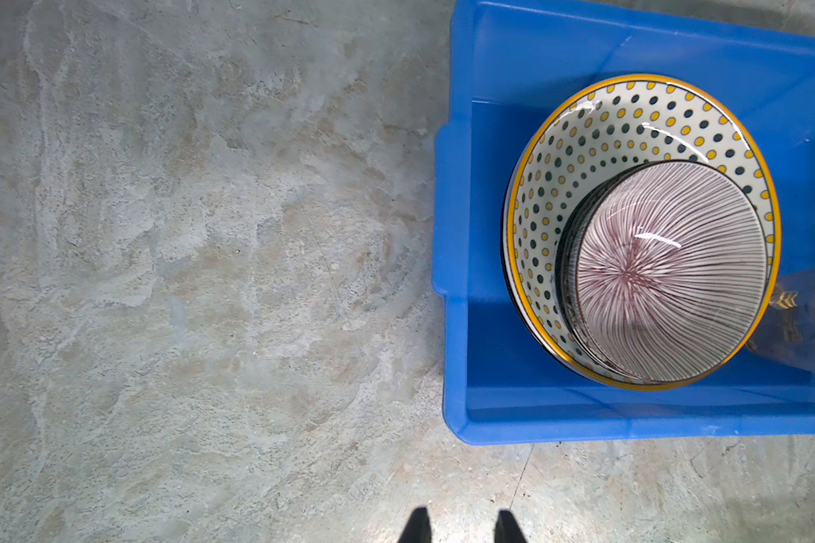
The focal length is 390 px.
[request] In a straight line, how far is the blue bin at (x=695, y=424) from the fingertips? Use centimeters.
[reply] approx. 19.7cm
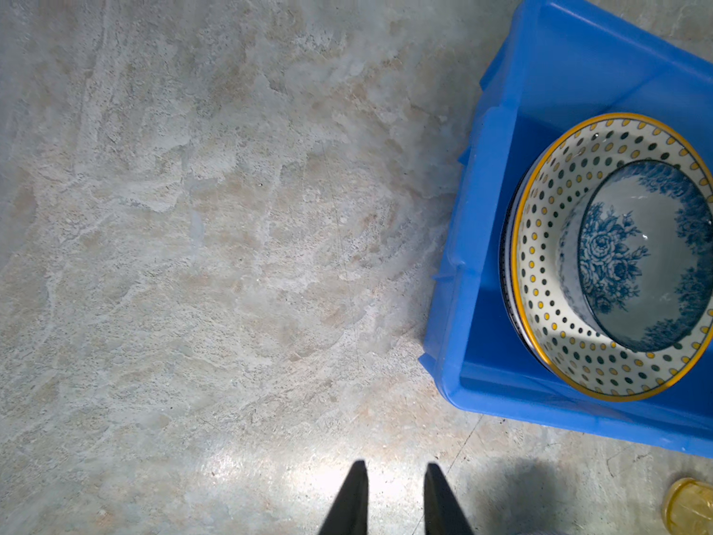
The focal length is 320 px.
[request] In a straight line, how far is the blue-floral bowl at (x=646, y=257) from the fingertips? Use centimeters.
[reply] approx. 26.4cm
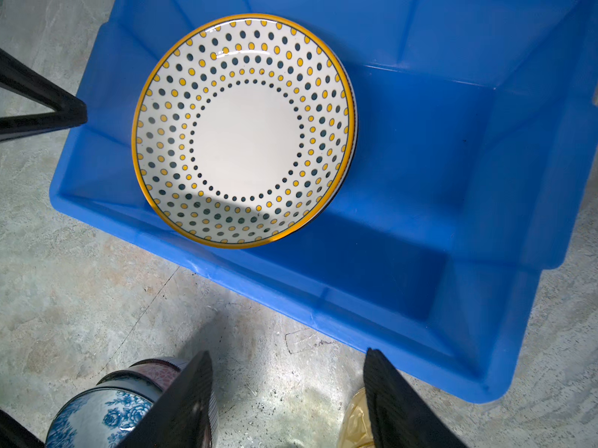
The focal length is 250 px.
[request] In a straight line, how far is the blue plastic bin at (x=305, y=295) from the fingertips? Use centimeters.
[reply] approx. 8.7cm
